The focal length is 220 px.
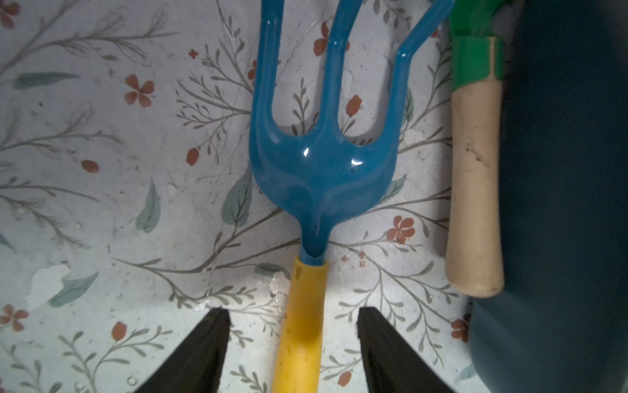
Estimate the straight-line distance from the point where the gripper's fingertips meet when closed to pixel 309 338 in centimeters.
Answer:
1.1

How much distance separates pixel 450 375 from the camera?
0.132 meters

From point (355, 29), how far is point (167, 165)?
0.106 meters

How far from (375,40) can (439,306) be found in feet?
0.448

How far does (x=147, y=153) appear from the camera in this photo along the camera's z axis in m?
0.105

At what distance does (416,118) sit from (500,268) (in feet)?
0.240

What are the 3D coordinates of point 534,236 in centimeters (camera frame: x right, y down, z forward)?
(9.0, 1.5, 8.4)

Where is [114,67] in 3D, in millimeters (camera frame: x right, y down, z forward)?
(-83, -54, 99)

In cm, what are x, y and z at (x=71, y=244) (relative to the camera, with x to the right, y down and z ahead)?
(-11.4, 2.3, 11.0)

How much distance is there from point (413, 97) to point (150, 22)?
124mm

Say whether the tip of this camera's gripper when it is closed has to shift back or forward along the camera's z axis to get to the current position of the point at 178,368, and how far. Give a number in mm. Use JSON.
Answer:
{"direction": "back", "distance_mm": 33}

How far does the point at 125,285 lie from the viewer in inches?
4.49

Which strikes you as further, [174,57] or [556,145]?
[174,57]

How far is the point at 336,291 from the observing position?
0.398ft

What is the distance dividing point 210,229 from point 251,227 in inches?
0.81

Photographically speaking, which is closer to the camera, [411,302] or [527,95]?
[527,95]

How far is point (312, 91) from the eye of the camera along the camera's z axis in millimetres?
103

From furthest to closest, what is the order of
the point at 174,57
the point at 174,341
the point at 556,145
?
the point at 174,341 → the point at 174,57 → the point at 556,145

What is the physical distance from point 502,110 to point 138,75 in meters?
0.168

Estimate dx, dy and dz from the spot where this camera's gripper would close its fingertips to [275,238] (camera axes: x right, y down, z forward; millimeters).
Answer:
(-12, -29, 18)

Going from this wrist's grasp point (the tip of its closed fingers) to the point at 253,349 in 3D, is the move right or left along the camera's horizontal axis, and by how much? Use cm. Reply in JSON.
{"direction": "left", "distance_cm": 2.5}

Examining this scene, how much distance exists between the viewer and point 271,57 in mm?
96

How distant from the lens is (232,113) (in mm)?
103

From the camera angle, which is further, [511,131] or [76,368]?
[76,368]

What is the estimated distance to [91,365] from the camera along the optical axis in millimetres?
120

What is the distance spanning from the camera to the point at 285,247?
11.4cm

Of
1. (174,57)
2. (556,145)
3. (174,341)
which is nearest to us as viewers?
(556,145)
